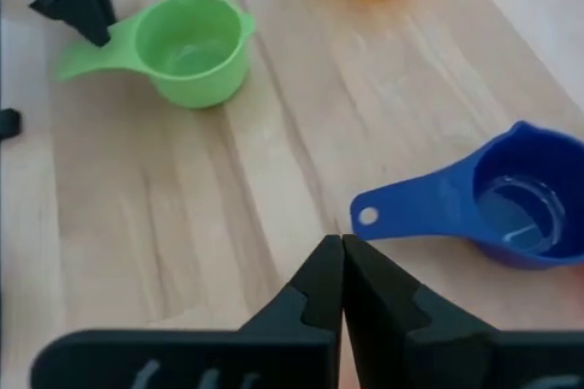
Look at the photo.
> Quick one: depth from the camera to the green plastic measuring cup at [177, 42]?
299 millimeters
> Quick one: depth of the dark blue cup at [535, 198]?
229 millimeters
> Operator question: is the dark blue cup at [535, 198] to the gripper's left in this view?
no
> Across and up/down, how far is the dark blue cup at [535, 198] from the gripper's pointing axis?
right 127 millimeters, then down 34 millimeters
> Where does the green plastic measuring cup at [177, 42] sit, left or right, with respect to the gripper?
left
